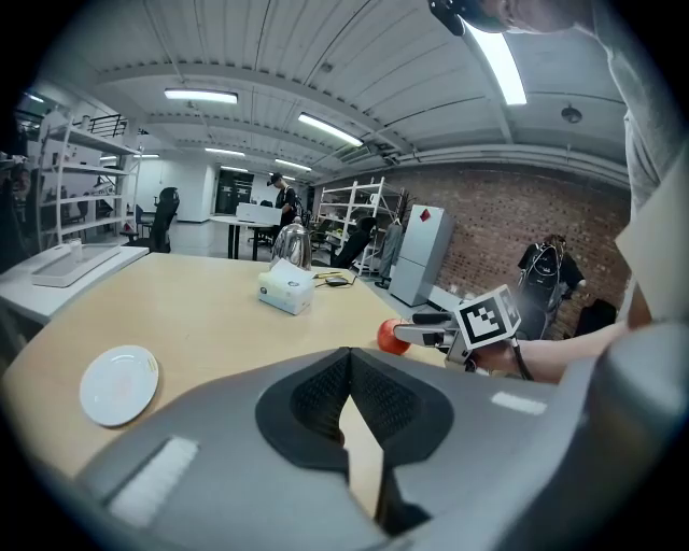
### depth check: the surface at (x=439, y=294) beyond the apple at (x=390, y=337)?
Yes

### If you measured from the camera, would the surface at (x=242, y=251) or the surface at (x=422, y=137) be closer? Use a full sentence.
Measured from the camera, the closer of the surface at (x=242, y=251) and the surface at (x=422, y=137) is the surface at (x=422, y=137).

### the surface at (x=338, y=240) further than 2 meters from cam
Yes

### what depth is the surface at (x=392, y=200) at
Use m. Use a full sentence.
The camera sees the surface at (x=392, y=200) at a depth of 3.30 meters.

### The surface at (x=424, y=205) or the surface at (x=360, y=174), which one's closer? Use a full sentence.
From the camera's viewpoint, the closer of the surface at (x=360, y=174) and the surface at (x=424, y=205) is the surface at (x=424, y=205).

